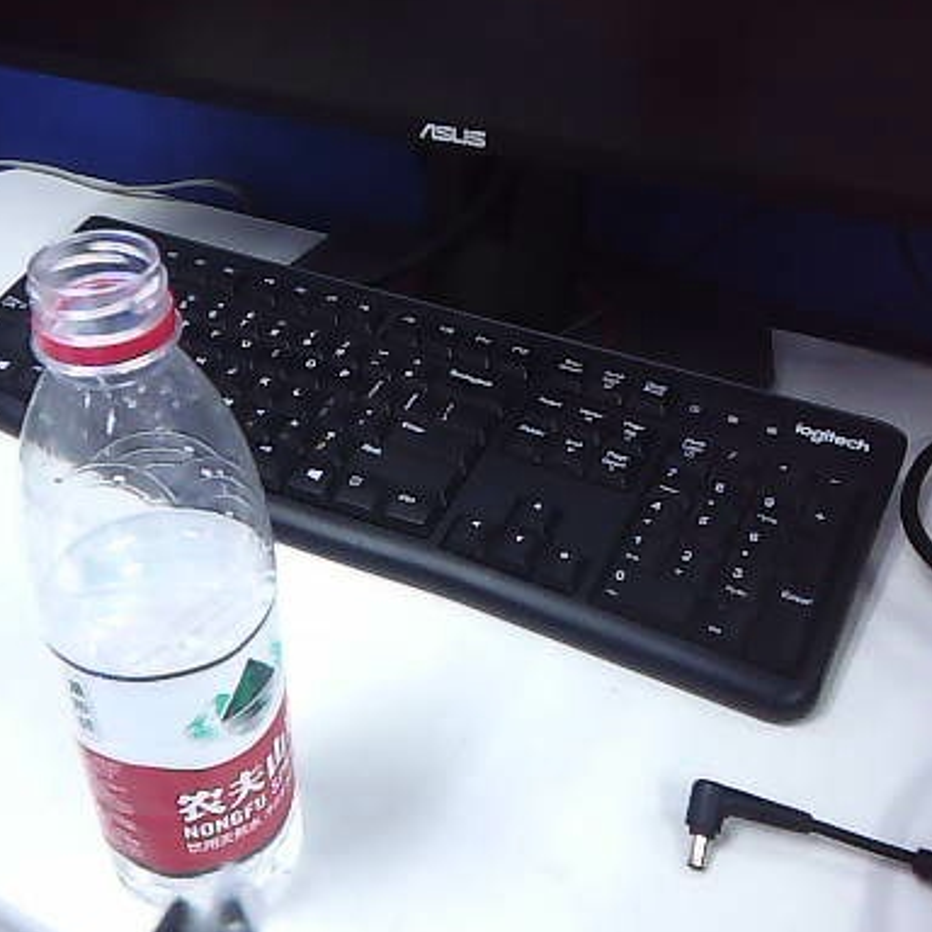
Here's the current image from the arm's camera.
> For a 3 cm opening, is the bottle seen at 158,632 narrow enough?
no
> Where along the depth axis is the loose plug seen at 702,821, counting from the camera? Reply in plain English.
Depth: 36.0 cm.
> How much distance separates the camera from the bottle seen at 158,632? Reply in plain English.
The bottle seen at 158,632 sits about 26.6 cm away.
